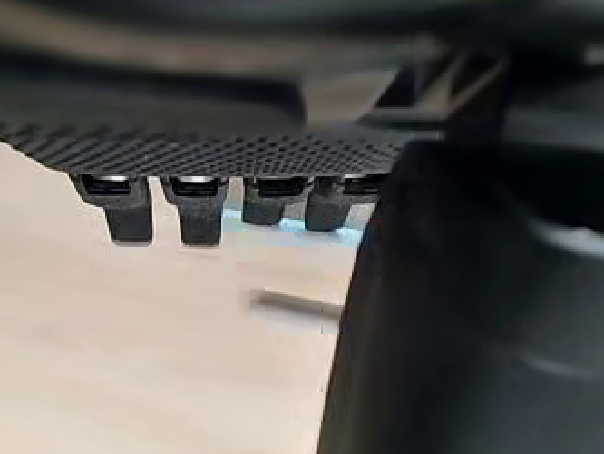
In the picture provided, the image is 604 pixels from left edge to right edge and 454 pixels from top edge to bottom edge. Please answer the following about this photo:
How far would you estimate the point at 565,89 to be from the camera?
5.3 cm

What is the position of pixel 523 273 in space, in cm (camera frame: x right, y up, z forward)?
(1.8, -0.4, 4.8)

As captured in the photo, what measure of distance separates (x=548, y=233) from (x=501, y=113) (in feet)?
0.039

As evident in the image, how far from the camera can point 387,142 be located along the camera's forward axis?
73 mm

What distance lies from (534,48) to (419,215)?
0.053 ft

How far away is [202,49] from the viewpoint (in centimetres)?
4.9

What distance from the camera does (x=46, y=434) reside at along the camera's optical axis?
1.209 feet

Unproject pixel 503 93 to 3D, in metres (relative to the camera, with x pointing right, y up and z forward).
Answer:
(0.017, 0.011, 0.053)

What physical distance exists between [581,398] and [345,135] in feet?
0.126

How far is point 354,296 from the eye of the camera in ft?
0.205

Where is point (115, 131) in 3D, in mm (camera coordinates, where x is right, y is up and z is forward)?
(-22, 11, 64)

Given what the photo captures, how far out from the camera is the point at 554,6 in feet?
0.160

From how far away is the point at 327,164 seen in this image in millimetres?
83

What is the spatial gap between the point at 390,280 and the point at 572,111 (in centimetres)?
2.1

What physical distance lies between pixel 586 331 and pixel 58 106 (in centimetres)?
5.4

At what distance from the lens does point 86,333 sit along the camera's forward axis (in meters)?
0.328

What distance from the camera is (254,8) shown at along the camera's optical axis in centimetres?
4.7
